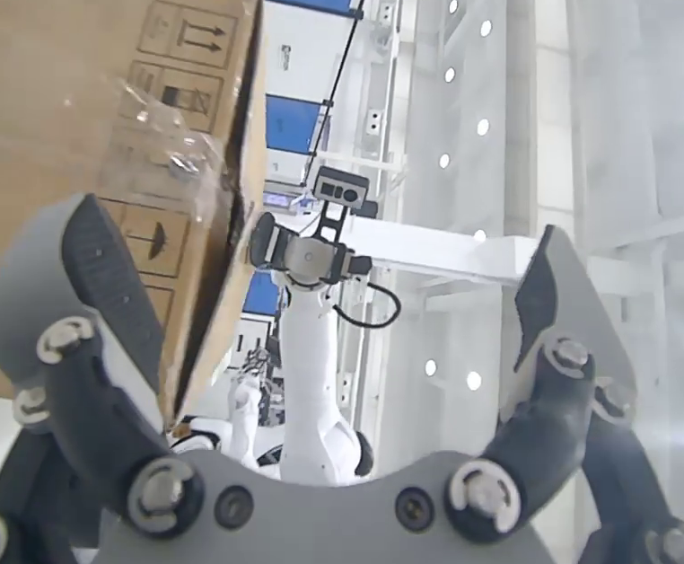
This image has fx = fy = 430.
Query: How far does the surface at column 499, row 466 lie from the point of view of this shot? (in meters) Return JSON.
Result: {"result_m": 0.071}
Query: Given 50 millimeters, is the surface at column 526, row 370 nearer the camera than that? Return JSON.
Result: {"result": false}
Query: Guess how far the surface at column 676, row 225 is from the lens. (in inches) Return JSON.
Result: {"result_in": 163.4}
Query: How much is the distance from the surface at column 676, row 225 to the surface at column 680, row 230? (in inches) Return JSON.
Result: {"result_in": 2.2}
